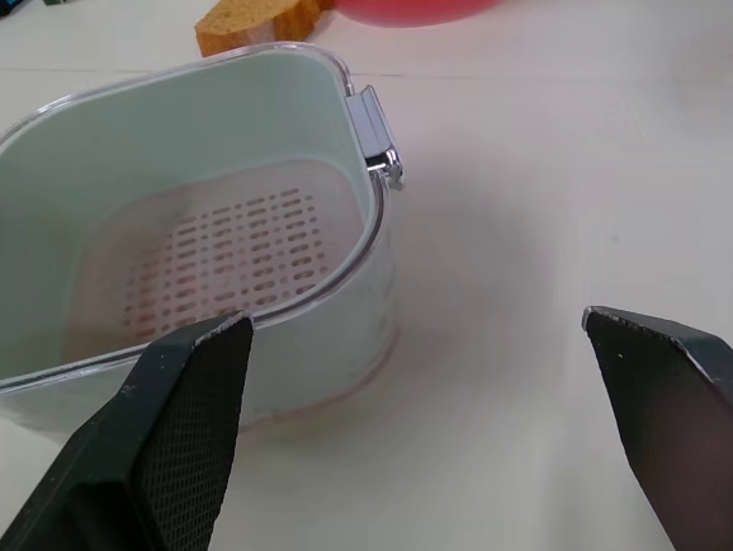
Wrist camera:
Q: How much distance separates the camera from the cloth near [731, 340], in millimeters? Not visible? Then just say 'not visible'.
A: not visible
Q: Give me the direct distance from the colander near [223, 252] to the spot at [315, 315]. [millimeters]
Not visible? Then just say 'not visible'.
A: 117
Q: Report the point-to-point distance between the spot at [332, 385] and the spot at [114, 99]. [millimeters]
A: 151
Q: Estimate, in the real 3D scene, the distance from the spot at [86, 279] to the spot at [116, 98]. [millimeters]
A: 84
